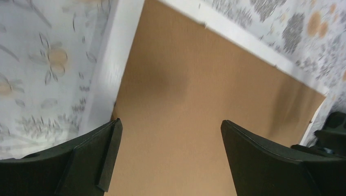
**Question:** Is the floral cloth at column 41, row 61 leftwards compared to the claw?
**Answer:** yes

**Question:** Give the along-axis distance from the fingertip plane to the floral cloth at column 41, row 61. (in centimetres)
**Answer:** 2.5 centimetres

